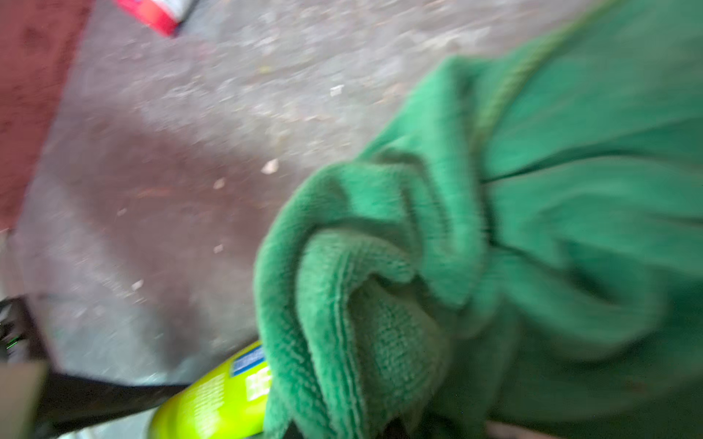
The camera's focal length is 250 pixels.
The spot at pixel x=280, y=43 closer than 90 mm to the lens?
no

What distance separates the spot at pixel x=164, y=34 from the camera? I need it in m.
0.250 m.

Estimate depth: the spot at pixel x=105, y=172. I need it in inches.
11.3 in or so.

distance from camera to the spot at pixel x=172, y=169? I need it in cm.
Roughly 21.9 cm.

